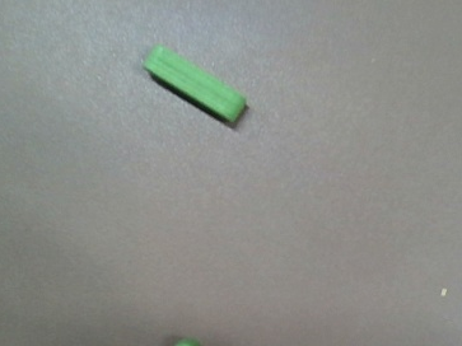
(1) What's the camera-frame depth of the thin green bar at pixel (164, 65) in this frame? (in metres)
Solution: Roughly 0.147 m.
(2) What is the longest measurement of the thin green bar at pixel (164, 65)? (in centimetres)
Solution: Roughly 3.3 cm at its longest.
